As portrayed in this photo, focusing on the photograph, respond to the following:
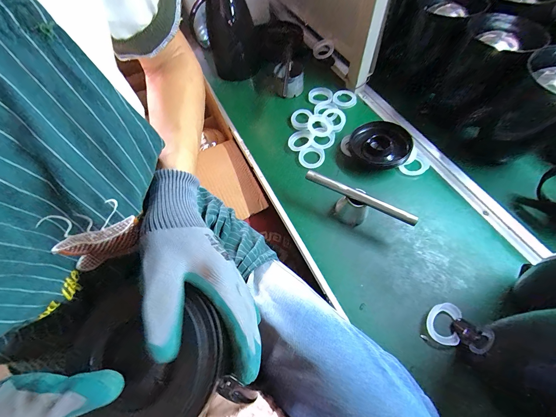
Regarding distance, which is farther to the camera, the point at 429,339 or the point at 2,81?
the point at 429,339

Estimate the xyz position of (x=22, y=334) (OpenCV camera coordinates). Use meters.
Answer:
(-0.243, 0.120, 0.244)

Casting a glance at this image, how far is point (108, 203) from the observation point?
0.196 meters

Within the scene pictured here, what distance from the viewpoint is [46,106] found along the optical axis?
0.470 feet

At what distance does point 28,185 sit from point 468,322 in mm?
538

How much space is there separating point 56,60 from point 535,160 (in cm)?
71.4

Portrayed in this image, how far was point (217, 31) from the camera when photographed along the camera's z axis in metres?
0.658

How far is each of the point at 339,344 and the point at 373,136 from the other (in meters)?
0.413

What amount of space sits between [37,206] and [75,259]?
3.31 inches

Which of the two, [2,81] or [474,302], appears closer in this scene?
[2,81]

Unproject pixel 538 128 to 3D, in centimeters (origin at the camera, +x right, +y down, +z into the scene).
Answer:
(47.3, -14.5, 46.7)

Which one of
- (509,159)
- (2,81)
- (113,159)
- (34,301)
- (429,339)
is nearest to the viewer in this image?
(2,81)

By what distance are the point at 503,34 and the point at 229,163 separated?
59.0cm

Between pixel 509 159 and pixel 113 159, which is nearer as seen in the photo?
pixel 113 159

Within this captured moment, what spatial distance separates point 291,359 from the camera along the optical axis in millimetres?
301

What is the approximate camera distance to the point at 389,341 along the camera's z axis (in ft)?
1.304

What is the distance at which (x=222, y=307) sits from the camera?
8.46 inches

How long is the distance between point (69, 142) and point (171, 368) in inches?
6.81

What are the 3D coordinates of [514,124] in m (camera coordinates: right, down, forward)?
(0.454, -0.162, 0.495)

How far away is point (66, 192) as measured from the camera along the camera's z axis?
17.0 centimetres

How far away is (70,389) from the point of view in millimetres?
168

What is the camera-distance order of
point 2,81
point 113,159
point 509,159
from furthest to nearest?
point 509,159 > point 113,159 > point 2,81

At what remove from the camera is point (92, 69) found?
15.0 cm
